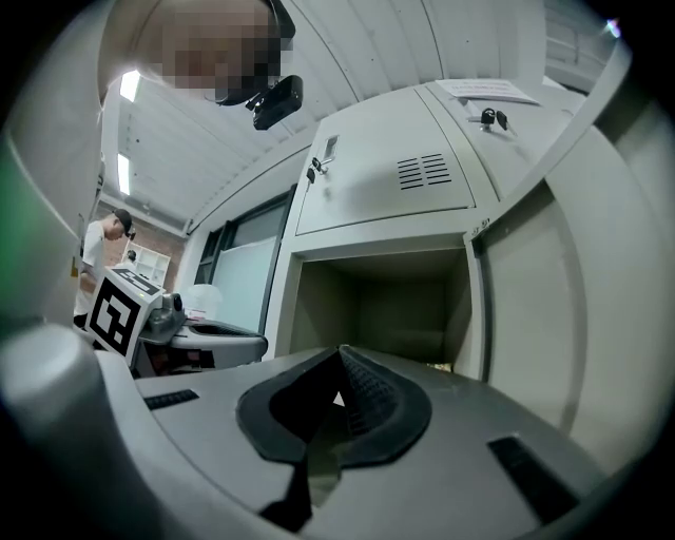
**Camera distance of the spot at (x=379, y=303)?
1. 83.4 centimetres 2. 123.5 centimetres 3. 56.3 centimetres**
3

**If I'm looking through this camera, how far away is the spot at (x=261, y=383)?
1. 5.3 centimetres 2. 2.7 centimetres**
1

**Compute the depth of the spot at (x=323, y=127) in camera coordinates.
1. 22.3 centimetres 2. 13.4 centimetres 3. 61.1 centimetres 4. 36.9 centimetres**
4

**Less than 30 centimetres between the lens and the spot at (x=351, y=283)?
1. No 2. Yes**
1

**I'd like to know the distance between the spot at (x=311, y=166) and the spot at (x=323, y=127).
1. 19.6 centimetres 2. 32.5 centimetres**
1

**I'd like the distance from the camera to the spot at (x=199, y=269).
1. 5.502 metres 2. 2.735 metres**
2

